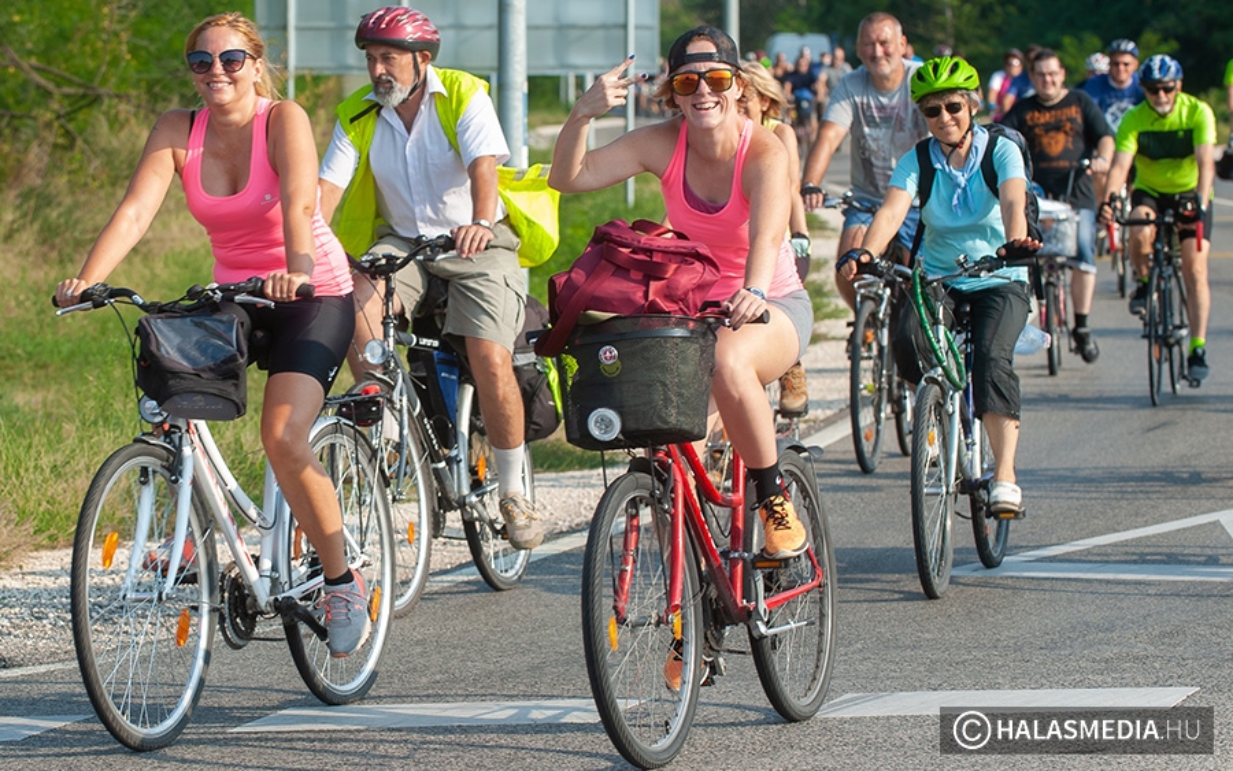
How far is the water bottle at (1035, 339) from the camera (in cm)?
1521.1
